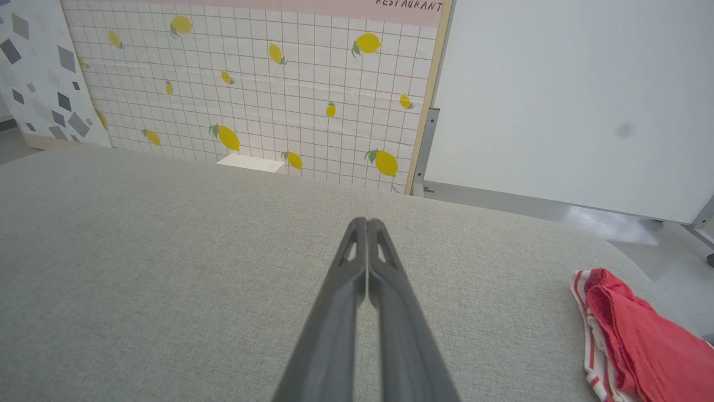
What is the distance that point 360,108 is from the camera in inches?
34.98

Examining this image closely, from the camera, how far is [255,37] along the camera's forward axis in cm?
83.2

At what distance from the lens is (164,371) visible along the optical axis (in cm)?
20.0

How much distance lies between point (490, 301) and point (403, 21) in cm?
75.6

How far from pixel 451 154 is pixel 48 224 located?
1.103 meters

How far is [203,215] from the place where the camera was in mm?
350

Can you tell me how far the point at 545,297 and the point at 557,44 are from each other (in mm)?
927

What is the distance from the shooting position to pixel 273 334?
0.758 ft

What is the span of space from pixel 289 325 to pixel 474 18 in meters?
1.019

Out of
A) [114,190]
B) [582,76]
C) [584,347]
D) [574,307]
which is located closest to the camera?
[584,347]

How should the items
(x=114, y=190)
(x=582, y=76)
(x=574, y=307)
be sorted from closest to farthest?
(x=574, y=307), (x=114, y=190), (x=582, y=76)

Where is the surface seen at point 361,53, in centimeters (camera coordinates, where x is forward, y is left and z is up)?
(80.7, -1.1, 43.1)

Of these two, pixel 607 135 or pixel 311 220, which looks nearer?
pixel 311 220

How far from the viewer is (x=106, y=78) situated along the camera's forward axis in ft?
3.252

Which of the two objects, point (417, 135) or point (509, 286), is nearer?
point (509, 286)

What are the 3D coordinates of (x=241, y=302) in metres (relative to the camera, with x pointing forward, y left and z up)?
(0.252, 0.106, -0.093)

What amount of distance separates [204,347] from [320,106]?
2.668 feet

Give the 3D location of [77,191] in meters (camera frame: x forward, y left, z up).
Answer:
(0.372, 0.395, 0.013)

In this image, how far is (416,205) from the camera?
1.460 feet

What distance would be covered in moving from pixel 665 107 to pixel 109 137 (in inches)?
83.58

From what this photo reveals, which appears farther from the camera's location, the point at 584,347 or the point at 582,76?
the point at 582,76

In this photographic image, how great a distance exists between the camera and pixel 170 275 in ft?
0.878

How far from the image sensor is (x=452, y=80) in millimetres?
960
